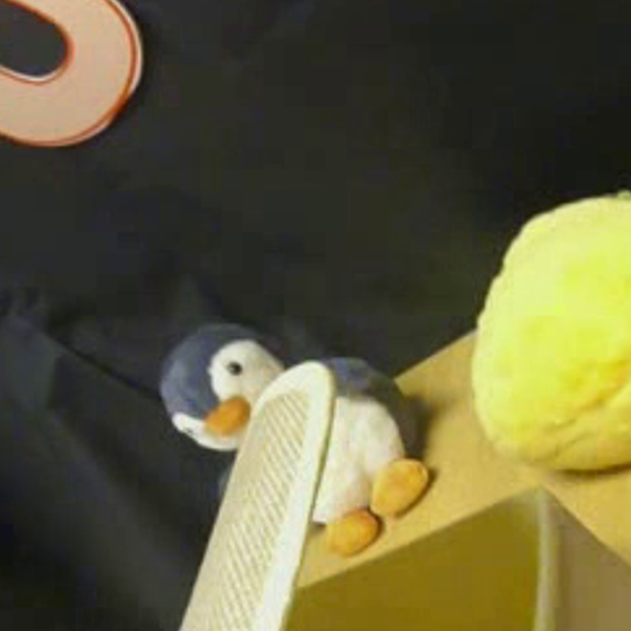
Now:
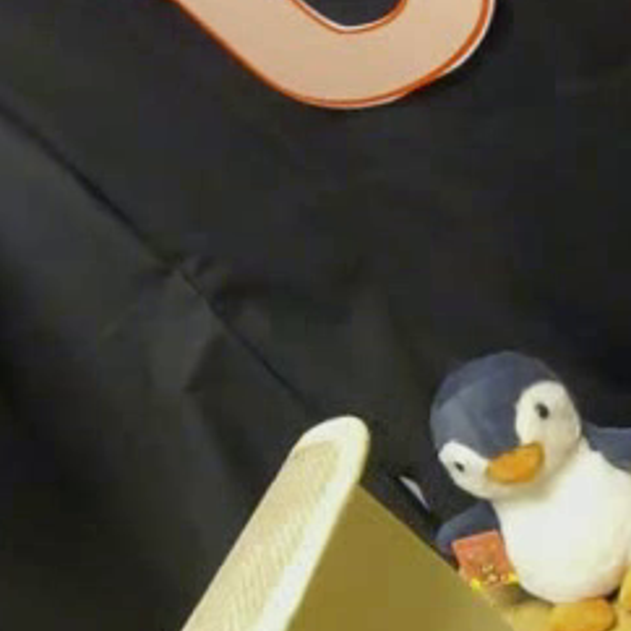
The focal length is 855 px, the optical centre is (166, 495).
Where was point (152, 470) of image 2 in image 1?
[36, 481]
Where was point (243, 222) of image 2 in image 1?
[45, 256]
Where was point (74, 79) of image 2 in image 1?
out of view
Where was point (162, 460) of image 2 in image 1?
[43, 470]
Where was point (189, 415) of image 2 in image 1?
[56, 429]
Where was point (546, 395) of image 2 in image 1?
[236, 353]
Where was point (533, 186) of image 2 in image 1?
[242, 165]
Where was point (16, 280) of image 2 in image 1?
out of view
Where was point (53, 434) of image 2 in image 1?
out of view
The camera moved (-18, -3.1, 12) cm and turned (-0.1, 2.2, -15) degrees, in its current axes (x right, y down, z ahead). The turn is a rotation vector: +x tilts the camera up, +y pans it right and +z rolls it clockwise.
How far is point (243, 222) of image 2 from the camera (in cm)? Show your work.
In image 1: (45, 256)
Lens distortion: too large to triangulate
Depth: about 89.1 cm
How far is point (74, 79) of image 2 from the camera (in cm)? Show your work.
In image 1: out of view, so can't triangulate
Depth: about 84.9 cm
